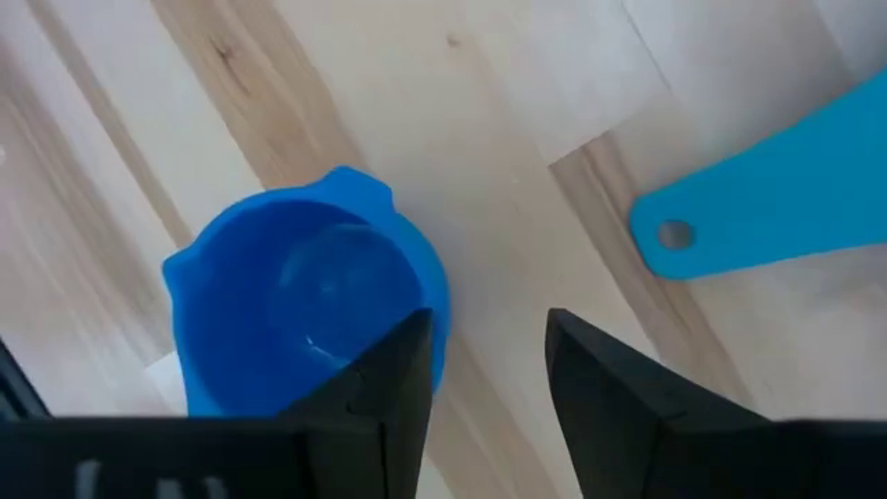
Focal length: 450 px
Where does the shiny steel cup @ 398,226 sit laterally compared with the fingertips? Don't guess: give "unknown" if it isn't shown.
unknown
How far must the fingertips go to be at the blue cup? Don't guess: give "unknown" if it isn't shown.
78 mm
